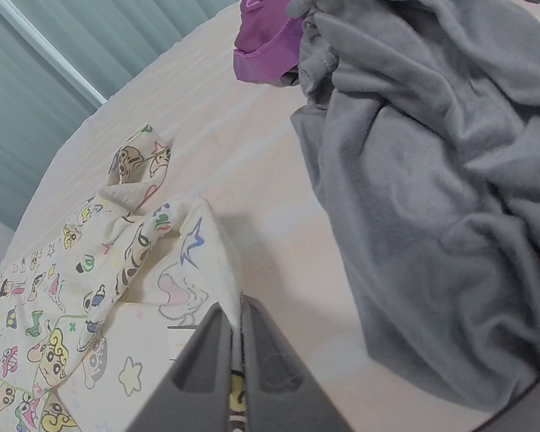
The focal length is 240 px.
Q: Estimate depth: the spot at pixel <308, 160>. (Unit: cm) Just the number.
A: 14.0
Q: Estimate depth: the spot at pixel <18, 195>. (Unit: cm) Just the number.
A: 123.7
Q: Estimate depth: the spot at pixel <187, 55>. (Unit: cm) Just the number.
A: 49.2
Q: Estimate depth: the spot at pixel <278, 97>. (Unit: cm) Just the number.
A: 20.1
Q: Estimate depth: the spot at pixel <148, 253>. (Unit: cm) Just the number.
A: 14.1
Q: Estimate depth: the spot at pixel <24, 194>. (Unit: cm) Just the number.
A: 126.1
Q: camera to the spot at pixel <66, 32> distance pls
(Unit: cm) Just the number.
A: 72.3
